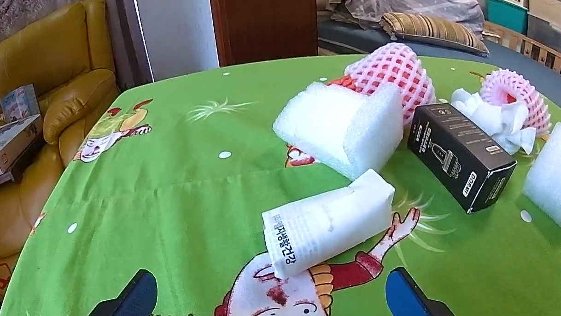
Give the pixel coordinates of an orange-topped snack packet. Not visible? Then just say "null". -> null
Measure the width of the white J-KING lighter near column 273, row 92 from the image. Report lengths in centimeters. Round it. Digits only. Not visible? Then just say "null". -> null
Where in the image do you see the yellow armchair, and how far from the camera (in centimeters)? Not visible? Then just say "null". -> column 48, row 74, 98 centimeters
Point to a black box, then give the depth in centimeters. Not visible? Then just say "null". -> column 459, row 155, 16 centimeters
